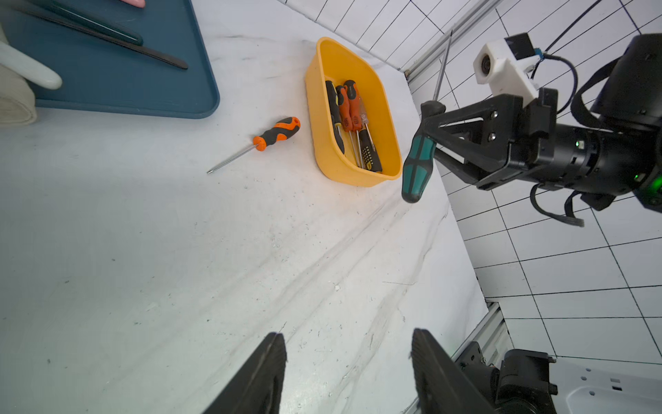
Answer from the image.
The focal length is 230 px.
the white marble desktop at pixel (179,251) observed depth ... 226 millimetres
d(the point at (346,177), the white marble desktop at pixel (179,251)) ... 237 millimetres
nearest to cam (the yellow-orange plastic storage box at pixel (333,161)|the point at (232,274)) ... the point at (232,274)
